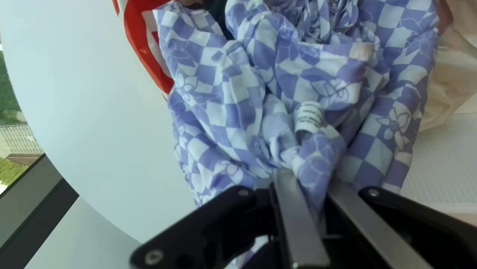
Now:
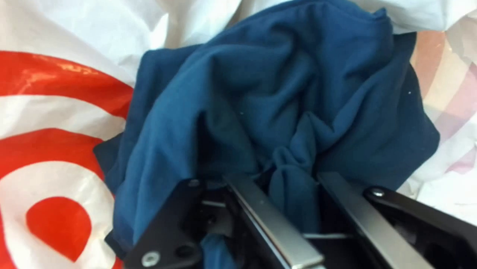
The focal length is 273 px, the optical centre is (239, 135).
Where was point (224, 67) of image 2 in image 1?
out of view
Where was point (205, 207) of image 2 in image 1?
on the gripper
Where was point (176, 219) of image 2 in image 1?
on the gripper
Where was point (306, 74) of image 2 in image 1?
out of view
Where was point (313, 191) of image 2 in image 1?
on the gripper
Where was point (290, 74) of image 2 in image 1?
out of view
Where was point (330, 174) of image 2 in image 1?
on the gripper
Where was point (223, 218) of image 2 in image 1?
on the gripper
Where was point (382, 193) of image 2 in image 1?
on the gripper
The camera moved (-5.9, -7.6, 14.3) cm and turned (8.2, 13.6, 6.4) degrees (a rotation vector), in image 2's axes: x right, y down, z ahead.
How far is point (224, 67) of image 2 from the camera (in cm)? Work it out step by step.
Same point in image 1: out of view, so can't triangulate
Estimated depth ~ 13.5 cm
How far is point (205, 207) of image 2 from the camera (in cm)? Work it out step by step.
Same point in image 1: it moves with the camera, so can't triangulate
Estimated depth ~ 10.9 cm
